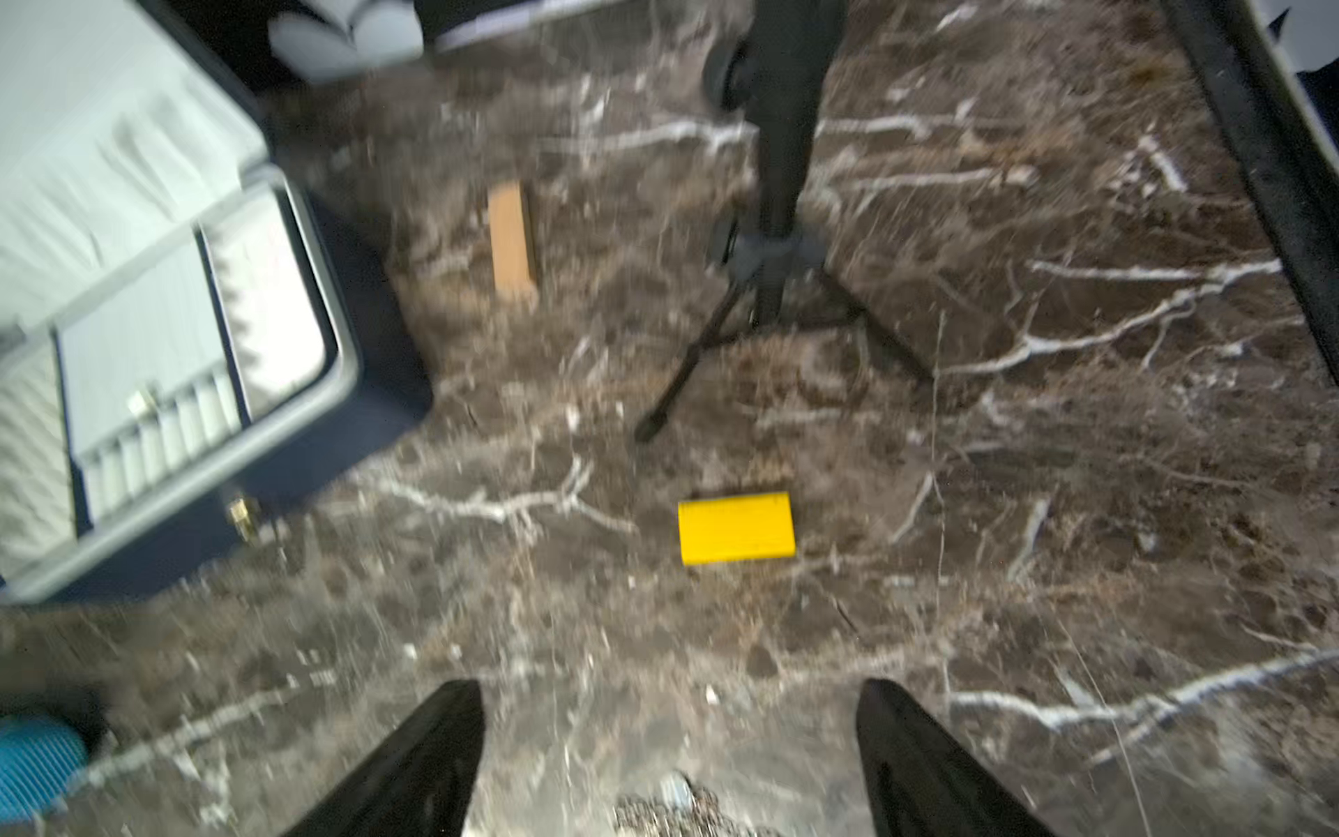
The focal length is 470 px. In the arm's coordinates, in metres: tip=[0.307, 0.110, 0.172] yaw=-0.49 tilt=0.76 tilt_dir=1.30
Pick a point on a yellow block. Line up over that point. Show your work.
Yellow block: pixel (736, 527)
Going straight down, the gripper lands at: (728, 622)
Gap right in the picture ≈ 0.006 m
Gap up in the picture ≈ 0.045 m
Picture right, in the arm's axes = (cos(yaw), sin(yaw)) = (cos(-0.49), sin(-0.49)) = (0.882, -0.471)
Picture up, in the arm's axes = (-sin(yaw), cos(yaw)) = (0.471, 0.882)
Move = gap right * picture right + gap up * picture up = 0.006 * (0.882, -0.471) + 0.045 * (0.471, 0.882) = (0.026, 0.037) m
Target = tip + move = (0.307, 0.110) + (0.026, 0.037) = (0.333, 0.147) m
Distance to move = sqrt(0.026^2 + 0.037^2) = 0.045 m
Lined up before the move (within 0.02 m)? 0.045 >= 0.02, so no
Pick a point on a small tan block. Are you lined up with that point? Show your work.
Small tan block: pixel (509, 216)
Going straight down, the gripper lands at: (728, 622)
Gap right in the picture ≈ -0.139 m
Gap up in the picture ≈ 0.241 m
Picture right, in the arm's axes = (cos(yaw), sin(yaw)) = (cos(-0.49), sin(-0.49)) = (0.882, -0.471)
Picture up, in the arm's axes = (-sin(yaw), cos(yaw)) = (0.471, 0.882)
Move = gap right * picture right + gap up * picture up = -0.139 * (0.882, -0.471) + 0.241 * (0.471, 0.882) = (-0.009, 0.278) m
Target = tip + move = (0.307, 0.110) + (-0.009, 0.278) = (0.298, 0.388) m
Distance to move = sqrt((-0.009)^2 + 0.278^2) = 0.278 m
Lined up (within 0.02 m)? 0.278 >= 0.02, so no
